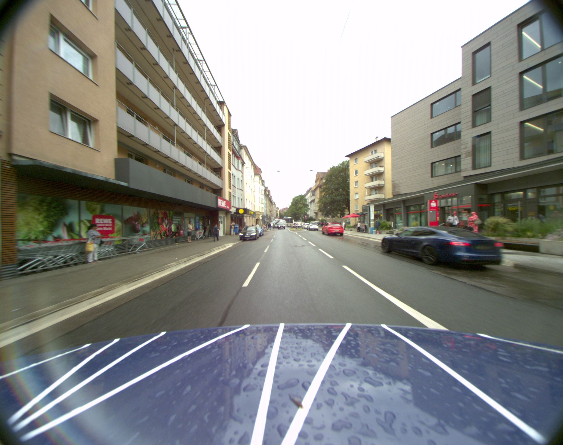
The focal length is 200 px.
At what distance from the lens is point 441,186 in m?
19.3

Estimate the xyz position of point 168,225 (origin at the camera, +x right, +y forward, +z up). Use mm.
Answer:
(-8509, 14697, -58)

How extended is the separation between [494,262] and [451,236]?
1.32 m

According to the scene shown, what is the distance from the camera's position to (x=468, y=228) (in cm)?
1216

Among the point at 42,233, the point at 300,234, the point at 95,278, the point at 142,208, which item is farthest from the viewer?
the point at 300,234

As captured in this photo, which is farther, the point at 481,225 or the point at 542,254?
the point at 481,225

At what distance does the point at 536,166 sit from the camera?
1206 cm

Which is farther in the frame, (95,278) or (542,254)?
(542,254)

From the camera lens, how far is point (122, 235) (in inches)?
416

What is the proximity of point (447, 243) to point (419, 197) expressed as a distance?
19.3 metres

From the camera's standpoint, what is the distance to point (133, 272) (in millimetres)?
6970

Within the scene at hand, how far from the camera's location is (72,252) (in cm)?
732

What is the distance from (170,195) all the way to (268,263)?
25.7 ft

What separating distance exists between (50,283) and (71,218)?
3.76 m

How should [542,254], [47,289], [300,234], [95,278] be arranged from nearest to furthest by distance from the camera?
1. [47,289]
2. [95,278]
3. [542,254]
4. [300,234]

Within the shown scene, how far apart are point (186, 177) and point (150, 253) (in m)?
8.46

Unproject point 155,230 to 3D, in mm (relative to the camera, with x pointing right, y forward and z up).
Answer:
(-8524, 13222, -370)

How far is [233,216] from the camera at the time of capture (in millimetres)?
30164

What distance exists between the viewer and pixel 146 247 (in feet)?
40.7

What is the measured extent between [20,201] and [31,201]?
10.3 inches

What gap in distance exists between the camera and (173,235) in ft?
50.4

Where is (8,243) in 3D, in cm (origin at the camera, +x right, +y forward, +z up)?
(-756, 545, -50)

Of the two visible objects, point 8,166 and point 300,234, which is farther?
point 300,234
